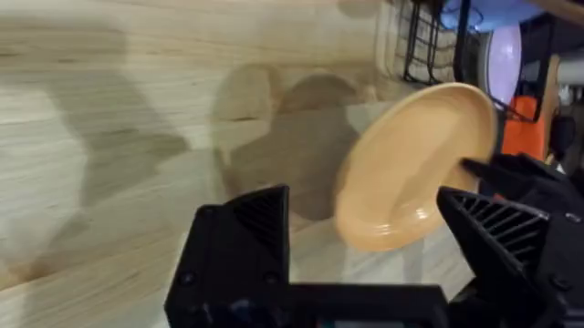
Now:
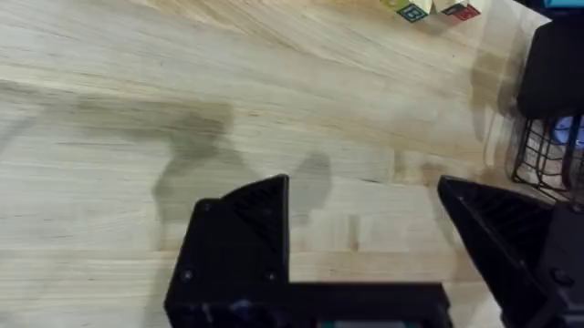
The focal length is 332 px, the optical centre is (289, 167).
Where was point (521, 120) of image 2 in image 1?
[407, 6]
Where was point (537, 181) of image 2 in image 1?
[428, 78]
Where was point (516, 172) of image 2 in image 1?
[407, 71]
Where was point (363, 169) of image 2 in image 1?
[229, 105]
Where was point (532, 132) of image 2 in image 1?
[420, 20]
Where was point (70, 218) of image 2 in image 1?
out of view
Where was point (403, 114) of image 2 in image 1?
[271, 18]
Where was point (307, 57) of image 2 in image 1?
out of view
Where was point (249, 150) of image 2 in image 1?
[23, 119]
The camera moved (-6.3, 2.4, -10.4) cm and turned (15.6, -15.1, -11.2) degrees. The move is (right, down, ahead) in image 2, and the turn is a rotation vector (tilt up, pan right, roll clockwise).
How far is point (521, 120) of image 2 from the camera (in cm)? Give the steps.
Same point in image 1: (407, 6)
Lens distortion: small
Corrected for the turn = (407, 6) rotated by (-15.6, 15.1, 11.2) degrees = (526, 127)
Disparity in y = 127 - 120 = 7 px, too small to triangulate
Depth by eye ≈ 55.6 cm
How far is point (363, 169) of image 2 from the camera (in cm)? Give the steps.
Same point in image 1: (229, 105)
Lens distortion: small
Corrected for the turn = (229, 105) rotated by (-15.6, 15.1, 11.2) degrees = (321, 195)
Disparity in x = 321 - 363 = -42 px
Pixels from centre = 321 - 289 = 32 px
Depth = (focal length * move right - pixels from centre * move ahead) / disparity = (332 * (-6.3) - 32 * (-10.4)) / (-42) = (-2091.6 - (-332.8)) / (-42) = -1758.8 / (-42) = 41.9 cm
